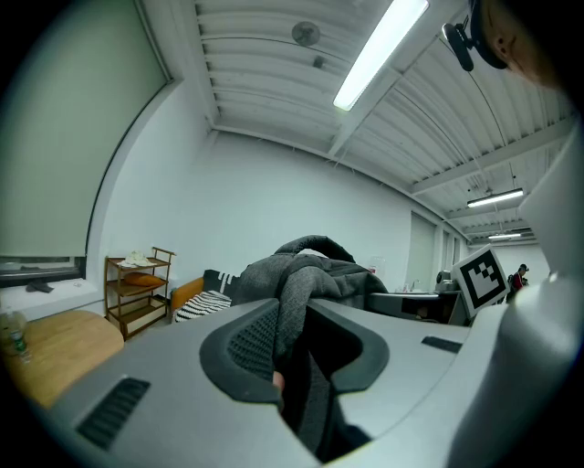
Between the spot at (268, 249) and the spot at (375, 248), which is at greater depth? spot at (375, 248)
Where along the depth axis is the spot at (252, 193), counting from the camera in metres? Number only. 2.21
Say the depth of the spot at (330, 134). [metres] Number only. 2.08
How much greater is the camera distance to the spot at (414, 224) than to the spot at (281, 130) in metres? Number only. 0.86
